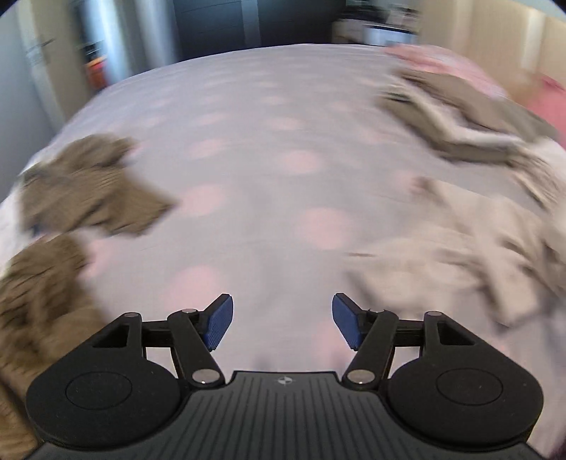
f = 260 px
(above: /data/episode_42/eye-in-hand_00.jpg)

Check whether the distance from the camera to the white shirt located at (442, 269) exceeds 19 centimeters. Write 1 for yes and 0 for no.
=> 1
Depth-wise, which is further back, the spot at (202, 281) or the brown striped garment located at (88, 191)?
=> The brown striped garment located at (88, 191)
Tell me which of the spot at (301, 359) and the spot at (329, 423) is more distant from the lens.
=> The spot at (301, 359)
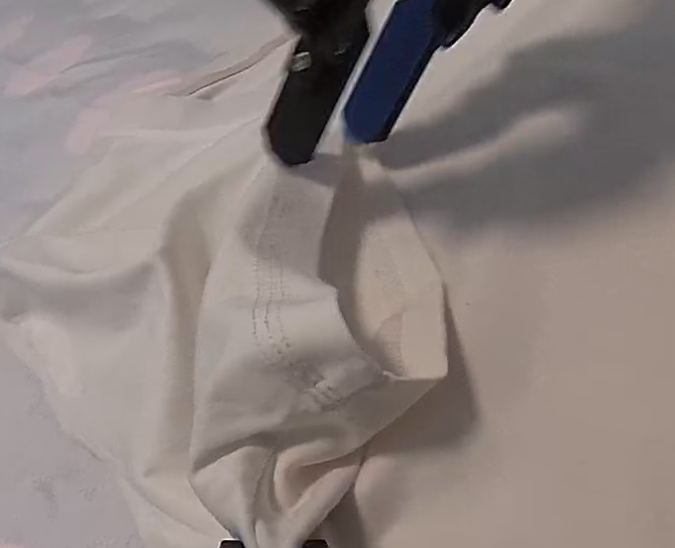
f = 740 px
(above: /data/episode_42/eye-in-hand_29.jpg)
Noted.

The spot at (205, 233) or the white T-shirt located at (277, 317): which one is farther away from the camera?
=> The spot at (205, 233)
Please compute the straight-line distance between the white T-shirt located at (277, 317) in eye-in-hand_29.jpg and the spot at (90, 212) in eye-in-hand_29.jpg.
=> 14.9 centimeters
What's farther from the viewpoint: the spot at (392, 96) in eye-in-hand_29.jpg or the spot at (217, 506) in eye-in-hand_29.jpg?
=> The spot at (392, 96) in eye-in-hand_29.jpg
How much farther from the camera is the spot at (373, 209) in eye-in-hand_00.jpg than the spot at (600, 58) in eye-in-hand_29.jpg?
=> 8.7 centimeters
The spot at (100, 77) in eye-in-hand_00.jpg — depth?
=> 246.9 centimeters
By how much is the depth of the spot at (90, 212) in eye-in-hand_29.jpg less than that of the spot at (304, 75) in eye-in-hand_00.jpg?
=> 45.8 centimeters
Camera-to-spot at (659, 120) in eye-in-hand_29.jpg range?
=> 22.9 centimeters
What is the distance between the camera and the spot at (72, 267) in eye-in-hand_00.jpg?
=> 24.9 centimeters
